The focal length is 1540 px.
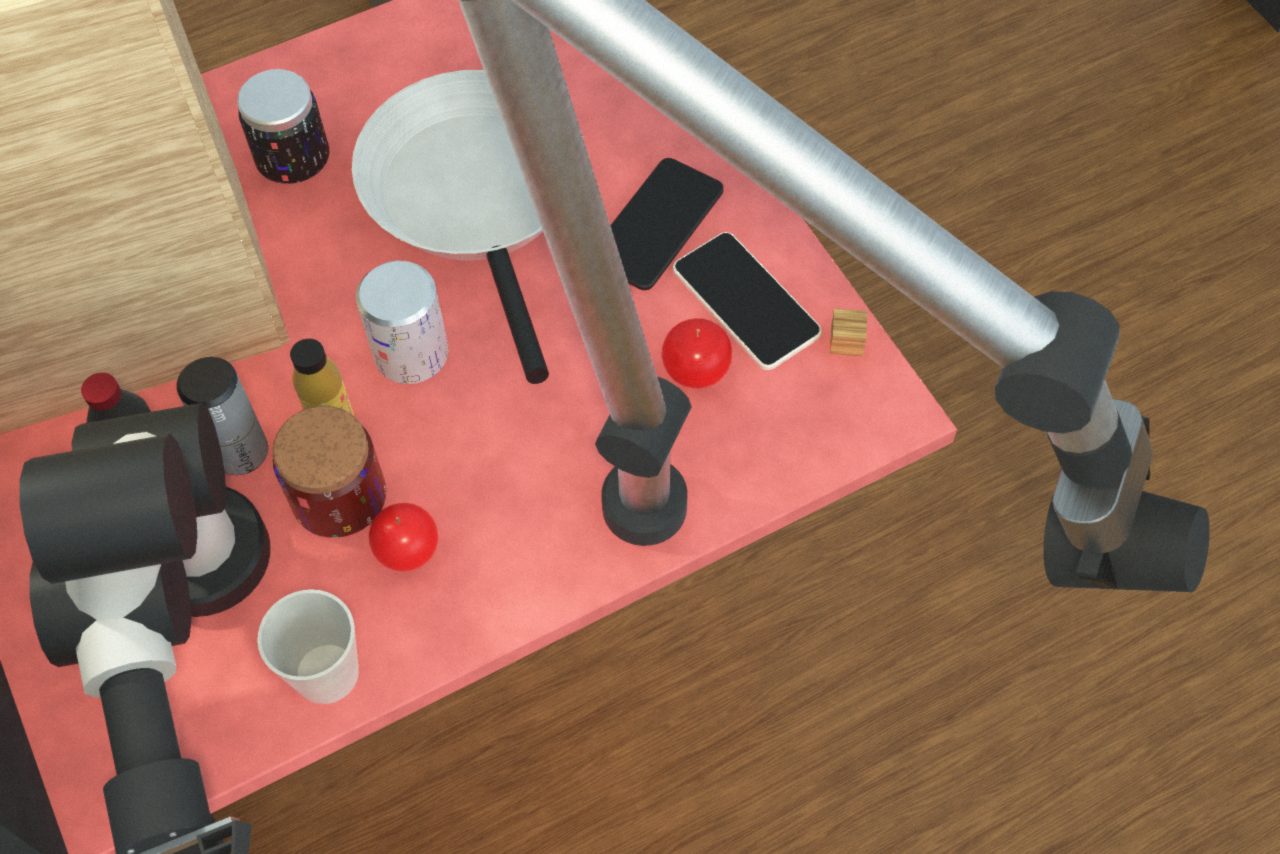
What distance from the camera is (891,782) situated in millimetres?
2258

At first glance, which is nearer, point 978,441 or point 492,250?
point 492,250

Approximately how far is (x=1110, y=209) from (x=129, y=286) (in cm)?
192.5

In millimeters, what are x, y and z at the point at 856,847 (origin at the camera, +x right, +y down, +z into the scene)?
(311, 604, 2212)

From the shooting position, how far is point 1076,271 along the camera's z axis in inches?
106.27

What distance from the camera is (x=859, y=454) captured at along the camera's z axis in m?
1.460

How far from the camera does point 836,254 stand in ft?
8.928

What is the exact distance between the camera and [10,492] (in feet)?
4.749

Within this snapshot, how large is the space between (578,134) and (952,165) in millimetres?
1932

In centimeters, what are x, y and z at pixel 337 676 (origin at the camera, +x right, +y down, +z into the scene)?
(-25.2, 20.8, 128.5)

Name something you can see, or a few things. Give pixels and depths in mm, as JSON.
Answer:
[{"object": "block", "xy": [848, 332], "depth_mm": 1489}, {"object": "jar", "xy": [282, 126], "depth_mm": 1545}]

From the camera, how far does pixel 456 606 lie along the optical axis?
138.7 centimetres

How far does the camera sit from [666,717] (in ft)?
7.575

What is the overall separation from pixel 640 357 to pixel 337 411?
32.5cm

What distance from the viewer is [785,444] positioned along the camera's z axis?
4.809ft

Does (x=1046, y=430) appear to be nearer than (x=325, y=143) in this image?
Yes

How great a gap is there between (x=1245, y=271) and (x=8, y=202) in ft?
7.037

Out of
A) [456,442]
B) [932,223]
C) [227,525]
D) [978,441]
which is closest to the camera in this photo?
[932,223]
